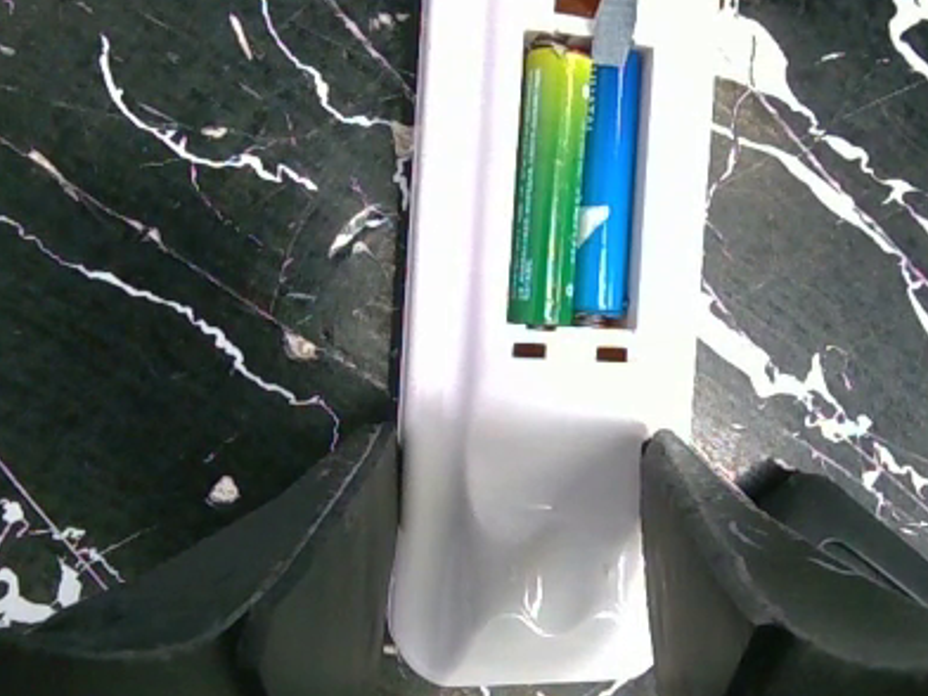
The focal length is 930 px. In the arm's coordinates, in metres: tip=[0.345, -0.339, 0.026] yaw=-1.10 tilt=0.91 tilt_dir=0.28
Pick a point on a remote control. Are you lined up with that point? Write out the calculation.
Remote control: at (548, 443)
Spot straight below the gripper: (514, 452)
Offset right in the image ≈ 0.004 m
Offset up in the image ≈ 0.002 m
Image right, in the arm's axes = (cos(yaw), sin(yaw)) = (cos(-1.10), sin(-1.10)) = (0.454, -0.891)
Image up, in the arm's axes = (-sin(yaw), cos(yaw)) = (0.891, 0.454)
Move = offset right * image right + offset up * image up = 0.004 * (0.454, -0.891) + 0.002 * (0.891, 0.454) = (0.004, -0.003) m
Target = tip + move = (0.345, -0.339) + (0.004, -0.003) = (0.349, -0.342) m
Length of the move = sqrt(0.004^2 + (-0.003)^2) = 0.005 m
Lined up (within 0.02 m)? 0.005 < 0.02, so yes
